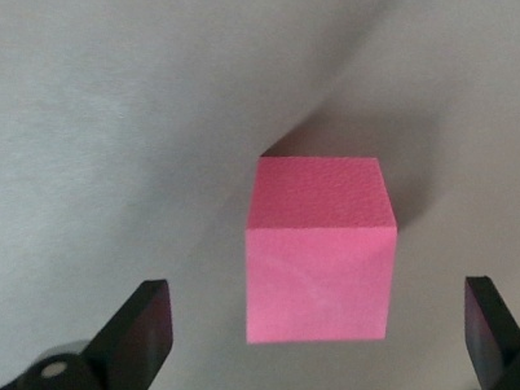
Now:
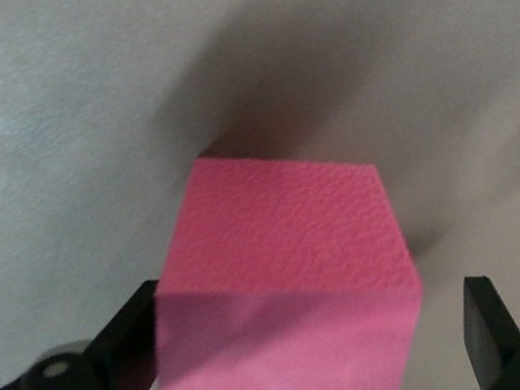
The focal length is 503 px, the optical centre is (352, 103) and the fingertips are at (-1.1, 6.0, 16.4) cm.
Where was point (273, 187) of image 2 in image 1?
[309, 173]
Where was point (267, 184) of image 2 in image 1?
[305, 171]
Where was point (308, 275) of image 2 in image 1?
[329, 221]
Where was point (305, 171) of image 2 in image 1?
[330, 163]
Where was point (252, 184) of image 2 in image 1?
[296, 172]
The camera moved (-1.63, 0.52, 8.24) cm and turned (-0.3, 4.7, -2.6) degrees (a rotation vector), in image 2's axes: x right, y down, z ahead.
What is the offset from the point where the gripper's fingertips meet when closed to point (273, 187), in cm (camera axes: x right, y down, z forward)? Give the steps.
Match in image 1: (309, 173)
Lens distortion: small
With the camera's turn undone = (309, 173) rotated by (0.3, -4.7, 2.6) degrees = (264, 168)
Disparity in y = 168 - 187 = -19 px
Pixels from centre = 168 - 103 = 65 px
Depth = (focal length × move down - pixels from centre × move ahead) / disparity = (503 × 0.52 - 65 × 8.24) / (-19) = (261.56 - 535.6) / (-19) = -274.04 / (-19) = 14.4 cm
Right of the camera = (x - centre x) × depth / focal length = (273 - 352) × 14.4 / 503 = -2.3 cm
Down from the camera = (y - centre y) × depth / focal length = (187 - 103) × 14.4 / 503 = 2.4 cm
From the fingertips = (right, down, depth) - fingertips = (-2.3, 2.4, 14.4) - (-1.1, 6.0, 16.4) = (-1.2, -3.6, -2.0) cm
If I closed now, would that point be between the fingertips? no
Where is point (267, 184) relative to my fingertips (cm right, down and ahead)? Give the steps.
Match in image 1: (305, 171)
Lens distortion: small
With the camera's turn undone = (305, 171) rotated by (0.3, -4.7, 2.6) degrees = (260, 166)
Disparity in y = 166 - 184 = -18 px
Pixels from centre = 166 - 103 = 63 px
Depth = (focal length × move down - pixels from centre × move ahead) / disparity = (503 × 0.52 - 63 × 8.24) / (-18) = (261.56 - 519.12) / (-18) = -257.56 / (-18) = 14.3 cm
Right of the camera = (x - centre x) × depth / focal length = (267 - 352) × 14.3 / 503 = -2.4 cm
Down from the camera = (y - centre y) × depth / focal length = (184 - 103) × 14.3 / 503 = 2.3 cm
From the fingertips = (right, down, depth) - fingertips = (-2.4, 2.3, 14.3) - (-1.1, 6.0, 16.4) = (-1.3, -3.7, -2.1) cm
If I closed now, would that point be between the fingertips? no
